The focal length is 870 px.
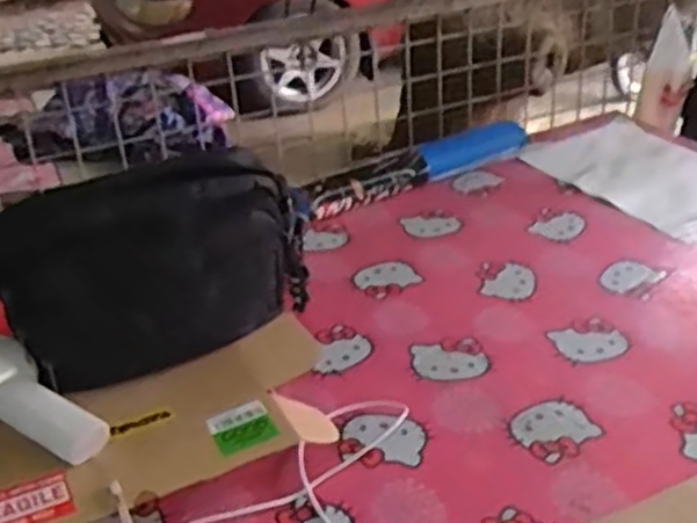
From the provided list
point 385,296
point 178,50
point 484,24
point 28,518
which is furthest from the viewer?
point 484,24

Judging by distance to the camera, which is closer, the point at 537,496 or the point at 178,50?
the point at 537,496

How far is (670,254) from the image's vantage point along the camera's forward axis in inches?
42.11

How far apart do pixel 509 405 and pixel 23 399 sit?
44.5 centimetres

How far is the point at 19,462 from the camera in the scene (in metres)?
0.740

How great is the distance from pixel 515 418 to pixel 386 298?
250 millimetres

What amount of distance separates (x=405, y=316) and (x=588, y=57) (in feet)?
2.322

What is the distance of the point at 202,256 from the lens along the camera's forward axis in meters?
0.776

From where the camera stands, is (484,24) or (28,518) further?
(484,24)

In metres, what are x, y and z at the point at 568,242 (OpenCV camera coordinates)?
(0.283, -0.024, 1.111)

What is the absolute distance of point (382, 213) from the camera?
1.218 meters

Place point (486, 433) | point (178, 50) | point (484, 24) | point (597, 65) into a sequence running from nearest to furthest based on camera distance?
point (486, 433), point (178, 50), point (484, 24), point (597, 65)

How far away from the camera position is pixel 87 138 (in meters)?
1.461

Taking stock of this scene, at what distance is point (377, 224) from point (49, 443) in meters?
0.585

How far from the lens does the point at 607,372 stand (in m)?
0.886

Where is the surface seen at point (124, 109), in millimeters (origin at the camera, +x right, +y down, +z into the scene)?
(-363, -246, 1417)

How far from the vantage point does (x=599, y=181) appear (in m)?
1.251

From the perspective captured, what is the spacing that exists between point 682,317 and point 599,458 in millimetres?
253

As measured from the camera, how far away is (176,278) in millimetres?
779

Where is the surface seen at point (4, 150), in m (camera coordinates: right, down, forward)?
(-0.607, -0.196, 1.545)

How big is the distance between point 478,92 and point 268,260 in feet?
2.241

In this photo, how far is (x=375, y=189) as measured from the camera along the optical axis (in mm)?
1234
